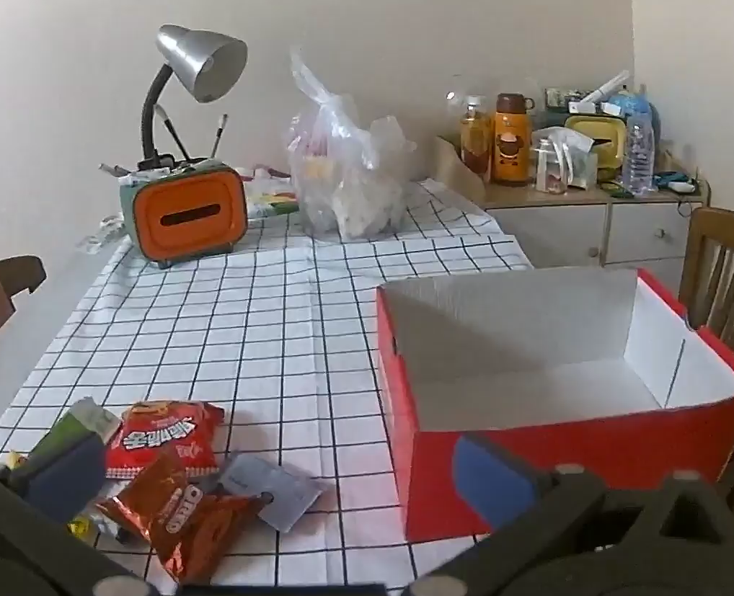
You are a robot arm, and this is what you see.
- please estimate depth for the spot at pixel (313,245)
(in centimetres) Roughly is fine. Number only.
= 79
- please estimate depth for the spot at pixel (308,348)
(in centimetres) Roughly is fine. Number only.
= 56
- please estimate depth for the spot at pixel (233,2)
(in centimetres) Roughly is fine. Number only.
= 105
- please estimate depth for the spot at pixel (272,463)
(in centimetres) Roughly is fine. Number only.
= 40
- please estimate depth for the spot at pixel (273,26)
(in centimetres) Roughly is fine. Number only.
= 109
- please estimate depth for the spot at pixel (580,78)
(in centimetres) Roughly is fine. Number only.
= 125
